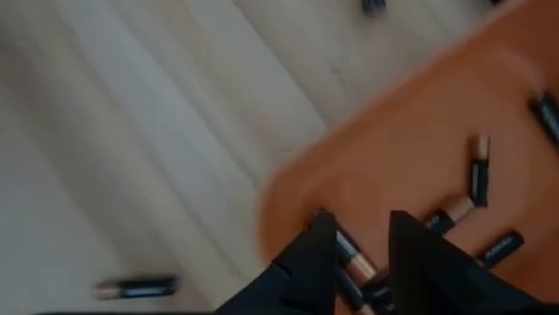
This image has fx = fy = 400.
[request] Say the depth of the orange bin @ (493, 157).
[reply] about 9.2 in
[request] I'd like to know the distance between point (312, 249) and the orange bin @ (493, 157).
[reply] about 7.8 in
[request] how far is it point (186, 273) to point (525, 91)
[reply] about 9.1 in
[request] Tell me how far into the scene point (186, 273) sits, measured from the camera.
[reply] about 9.3 in
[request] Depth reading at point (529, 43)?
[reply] about 8.5 in
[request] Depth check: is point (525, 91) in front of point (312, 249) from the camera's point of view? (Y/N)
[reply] N
